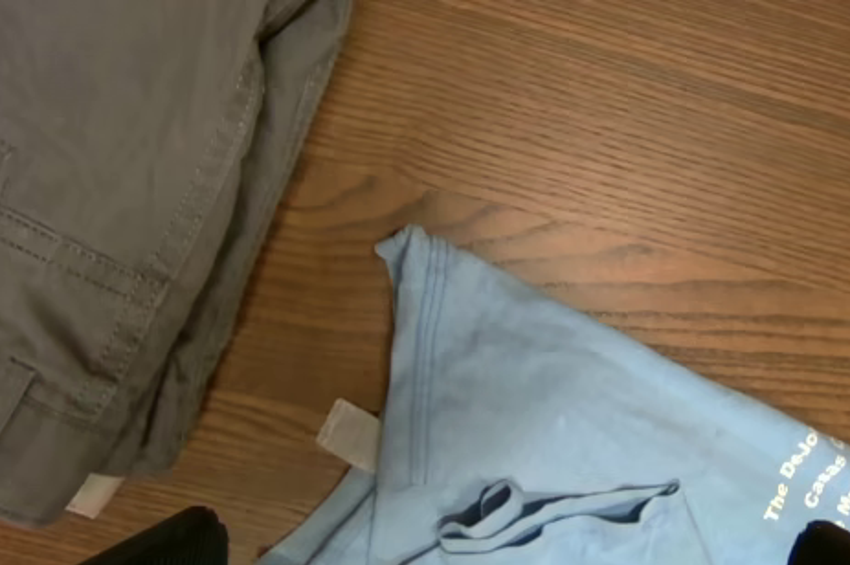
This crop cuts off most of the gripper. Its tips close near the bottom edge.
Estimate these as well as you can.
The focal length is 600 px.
The fabric at (x=120, y=109), relative to the gripper: left side or right side? Return JSON. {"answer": "left"}
The fabric at (x=120, y=109) — how far ahead of the fingertips along the approach axis in metres? Return JSON. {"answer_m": 0.139}
